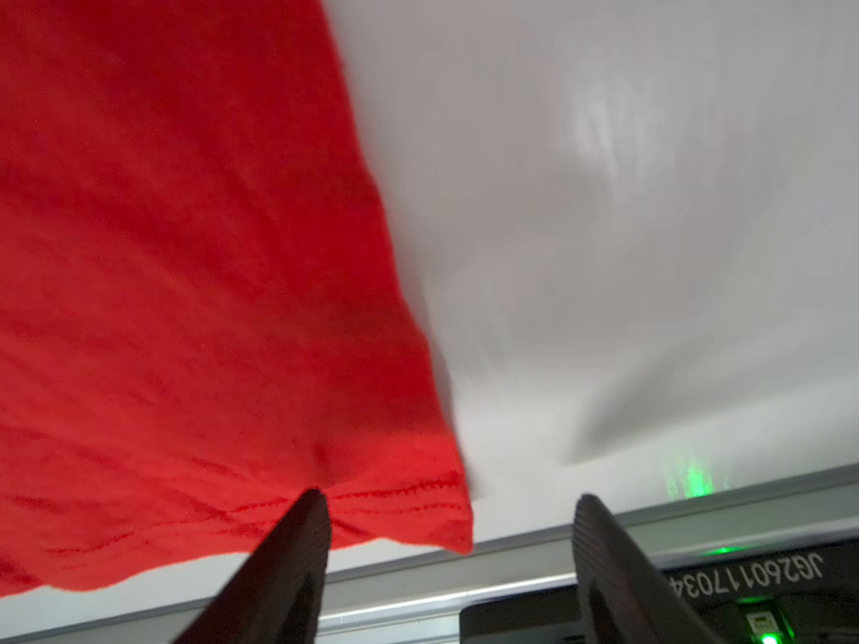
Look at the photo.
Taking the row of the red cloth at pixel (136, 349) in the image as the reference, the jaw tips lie below it.
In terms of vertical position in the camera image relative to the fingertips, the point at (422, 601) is further down.
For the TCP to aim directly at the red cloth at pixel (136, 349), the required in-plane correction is 2.3 in left and 1.7 in up.
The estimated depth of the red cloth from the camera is 3.1 in.
